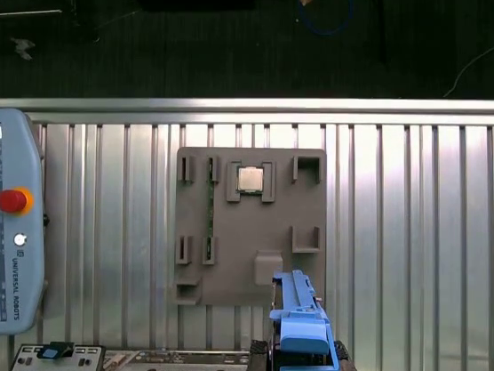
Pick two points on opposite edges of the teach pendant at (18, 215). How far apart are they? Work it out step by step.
Physical size ≈ 28.8 cm
Endpoints: (18, 110), (18, 333)
Apparent size = 333 − 110 = 223 px
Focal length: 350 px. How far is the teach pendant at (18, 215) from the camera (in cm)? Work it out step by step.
Distance = focal length × physical size / apparent size = 350 × 28.8 / 223 = 45.2 cm
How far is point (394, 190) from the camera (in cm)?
49.3
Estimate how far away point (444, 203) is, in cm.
49.4
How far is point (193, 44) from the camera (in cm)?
131.9
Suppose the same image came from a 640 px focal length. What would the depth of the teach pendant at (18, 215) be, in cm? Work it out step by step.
Distance = focal length × physical size / apparent size = 640 × 28.8 / 223 = 82.7 cm
